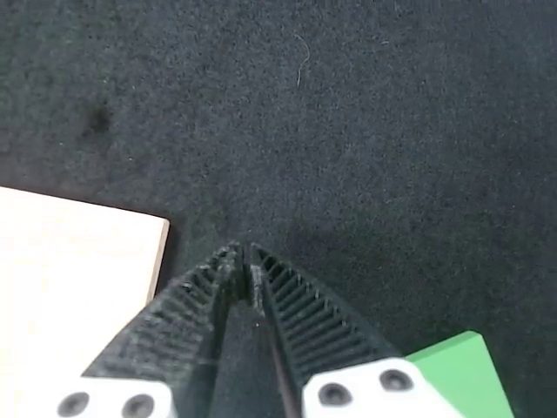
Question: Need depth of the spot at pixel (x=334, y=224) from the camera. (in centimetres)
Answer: Its depth is about 15 centimetres.

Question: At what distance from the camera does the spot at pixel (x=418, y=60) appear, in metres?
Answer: Close to 0.17 metres.

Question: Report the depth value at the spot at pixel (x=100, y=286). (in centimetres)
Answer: Its depth is about 15 centimetres.

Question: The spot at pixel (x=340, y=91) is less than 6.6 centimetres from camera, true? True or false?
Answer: False

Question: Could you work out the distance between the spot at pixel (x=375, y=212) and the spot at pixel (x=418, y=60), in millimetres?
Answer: Estimated: 68 millimetres.

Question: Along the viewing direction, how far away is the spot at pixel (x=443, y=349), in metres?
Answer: 0.14 metres or so.

